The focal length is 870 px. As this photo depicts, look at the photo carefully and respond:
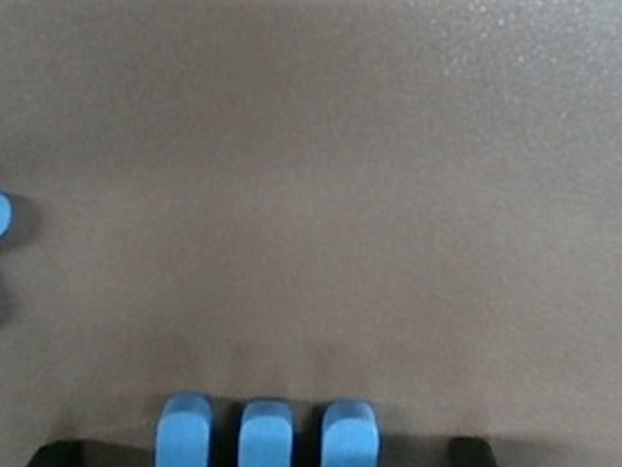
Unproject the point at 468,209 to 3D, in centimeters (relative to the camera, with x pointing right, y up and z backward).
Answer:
(2.6, 0.4, -14.2)

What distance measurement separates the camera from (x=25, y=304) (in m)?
0.15

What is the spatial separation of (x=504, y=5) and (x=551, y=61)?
12mm

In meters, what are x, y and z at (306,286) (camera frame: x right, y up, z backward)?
(-0.001, -0.008, -0.145)

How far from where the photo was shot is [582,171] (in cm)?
14.0

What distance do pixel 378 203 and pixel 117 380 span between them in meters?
0.05

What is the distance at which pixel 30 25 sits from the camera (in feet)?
0.45

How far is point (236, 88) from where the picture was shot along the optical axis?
13.8 cm

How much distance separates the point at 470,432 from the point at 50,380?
7.2cm

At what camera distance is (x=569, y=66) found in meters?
0.14

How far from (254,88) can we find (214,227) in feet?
0.08

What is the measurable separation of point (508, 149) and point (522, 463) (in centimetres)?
5.5

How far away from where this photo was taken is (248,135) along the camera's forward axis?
140 millimetres

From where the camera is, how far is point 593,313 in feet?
0.48

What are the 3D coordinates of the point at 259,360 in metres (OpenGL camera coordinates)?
(-0.009, -0.021, -0.149)

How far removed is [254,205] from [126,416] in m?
0.04

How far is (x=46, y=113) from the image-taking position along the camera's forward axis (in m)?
0.14

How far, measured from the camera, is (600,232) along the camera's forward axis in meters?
0.14
